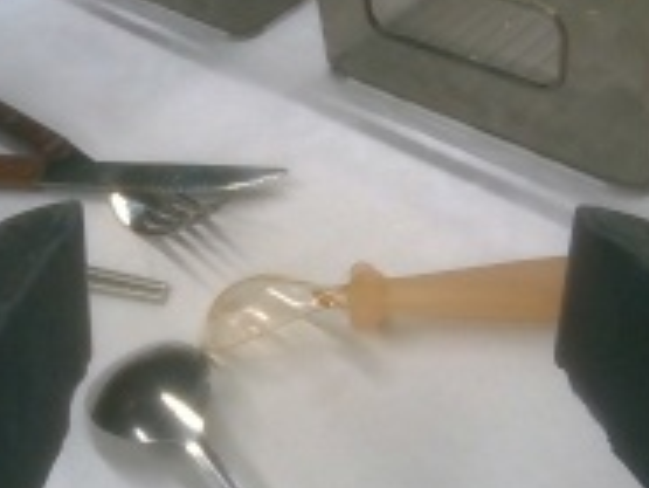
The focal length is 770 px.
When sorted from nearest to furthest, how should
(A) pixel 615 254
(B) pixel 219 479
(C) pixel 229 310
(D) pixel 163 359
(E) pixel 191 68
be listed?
1. (A) pixel 615 254
2. (B) pixel 219 479
3. (D) pixel 163 359
4. (C) pixel 229 310
5. (E) pixel 191 68

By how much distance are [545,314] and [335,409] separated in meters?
0.07

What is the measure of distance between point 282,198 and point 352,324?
0.244ft

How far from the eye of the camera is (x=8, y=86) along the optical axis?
1.230 ft

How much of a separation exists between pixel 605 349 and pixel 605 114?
174 millimetres

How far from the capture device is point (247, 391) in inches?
9.03

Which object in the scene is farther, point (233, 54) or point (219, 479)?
point (233, 54)

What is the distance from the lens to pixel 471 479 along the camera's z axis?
0.667ft

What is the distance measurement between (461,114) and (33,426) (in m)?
0.24

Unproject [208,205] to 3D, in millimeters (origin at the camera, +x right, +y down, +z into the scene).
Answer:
(-44, -15, 288)

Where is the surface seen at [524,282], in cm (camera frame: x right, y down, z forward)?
(5.7, 1.1, 22.9)

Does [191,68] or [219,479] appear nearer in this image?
[219,479]

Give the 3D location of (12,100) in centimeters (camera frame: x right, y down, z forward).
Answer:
(-15.5, -7.1, 36.3)

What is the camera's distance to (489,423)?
8.42 inches

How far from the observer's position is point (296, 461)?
0.696 feet

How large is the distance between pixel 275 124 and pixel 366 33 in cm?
5.3

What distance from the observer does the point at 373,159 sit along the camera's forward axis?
0.30 m

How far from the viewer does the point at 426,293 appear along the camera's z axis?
231 millimetres

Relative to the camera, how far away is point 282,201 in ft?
0.94

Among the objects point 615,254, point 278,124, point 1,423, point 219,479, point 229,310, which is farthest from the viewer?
point 278,124

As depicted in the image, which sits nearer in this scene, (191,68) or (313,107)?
(313,107)

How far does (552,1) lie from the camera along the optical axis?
23.6 cm

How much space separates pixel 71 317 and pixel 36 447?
16 mm
